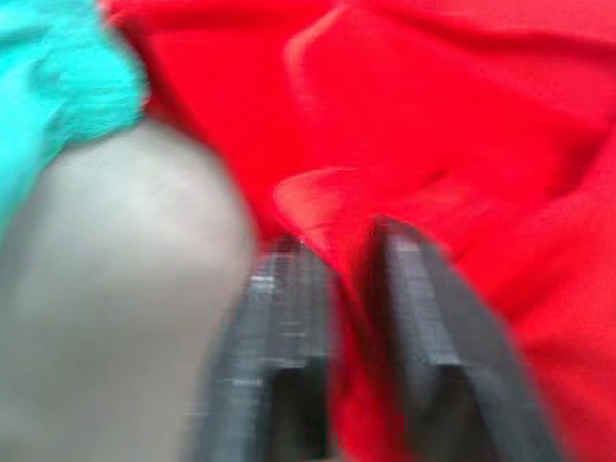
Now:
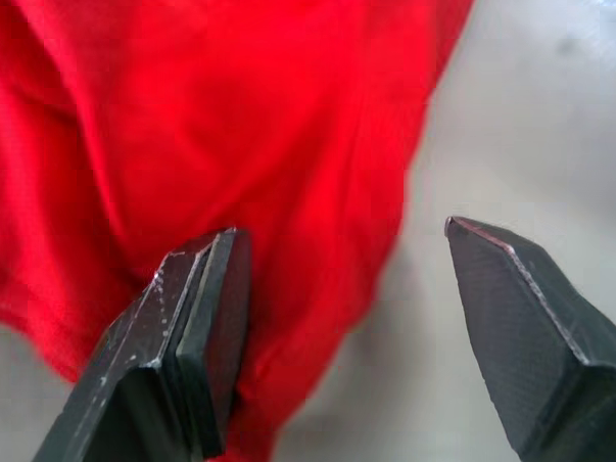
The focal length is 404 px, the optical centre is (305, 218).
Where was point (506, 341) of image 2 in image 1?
on the gripper
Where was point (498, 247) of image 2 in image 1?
on the gripper
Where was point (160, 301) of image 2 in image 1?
on the gripper
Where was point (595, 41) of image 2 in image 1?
out of view
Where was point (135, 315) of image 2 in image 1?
on the gripper
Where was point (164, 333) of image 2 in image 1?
on the gripper
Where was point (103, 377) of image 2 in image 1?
on the gripper
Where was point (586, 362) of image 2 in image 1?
on the gripper
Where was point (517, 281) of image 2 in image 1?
on the gripper
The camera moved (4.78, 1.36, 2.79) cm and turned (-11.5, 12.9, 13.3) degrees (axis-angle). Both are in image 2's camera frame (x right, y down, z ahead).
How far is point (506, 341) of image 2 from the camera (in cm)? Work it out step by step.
In image 1: it moves with the camera, so can't triangulate
Depth by eye ≈ 7.1 cm
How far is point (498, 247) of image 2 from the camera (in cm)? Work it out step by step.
In image 1: it moves with the camera, so can't triangulate
Depth by eye ≈ 7.3 cm
